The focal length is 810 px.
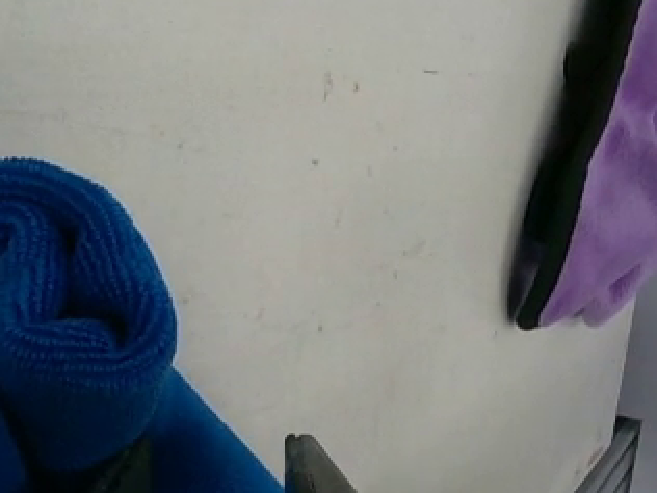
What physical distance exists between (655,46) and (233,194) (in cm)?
28.0

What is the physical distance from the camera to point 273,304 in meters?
0.212

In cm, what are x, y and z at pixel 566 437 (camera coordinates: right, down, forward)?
(15.1, 12.2, 51.9)

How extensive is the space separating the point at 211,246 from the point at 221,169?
18 millimetres

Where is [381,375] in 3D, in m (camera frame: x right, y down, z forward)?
(0.018, 0.044, 0.275)

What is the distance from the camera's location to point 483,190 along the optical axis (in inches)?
12.84

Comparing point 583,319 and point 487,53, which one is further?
point 583,319

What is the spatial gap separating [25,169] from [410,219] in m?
0.179

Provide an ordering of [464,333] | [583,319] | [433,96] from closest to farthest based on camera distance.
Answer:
[433,96]
[464,333]
[583,319]

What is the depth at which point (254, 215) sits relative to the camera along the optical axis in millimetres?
199

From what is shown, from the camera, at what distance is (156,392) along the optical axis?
0.112 meters

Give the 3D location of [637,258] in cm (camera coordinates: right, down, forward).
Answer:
(14.1, 0.6, 38.2)

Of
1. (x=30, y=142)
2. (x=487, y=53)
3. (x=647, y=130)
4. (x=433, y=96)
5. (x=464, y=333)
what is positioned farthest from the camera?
(x=647, y=130)

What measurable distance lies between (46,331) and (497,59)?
0.828 ft

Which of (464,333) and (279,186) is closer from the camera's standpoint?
(279,186)

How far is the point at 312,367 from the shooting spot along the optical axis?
23.5 centimetres

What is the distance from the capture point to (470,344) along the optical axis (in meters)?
0.342

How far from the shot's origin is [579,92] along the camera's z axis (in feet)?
1.262

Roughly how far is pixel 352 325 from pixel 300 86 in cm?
7.9

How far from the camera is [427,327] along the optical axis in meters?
0.301

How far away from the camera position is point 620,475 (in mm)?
676

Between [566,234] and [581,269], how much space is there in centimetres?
1.9
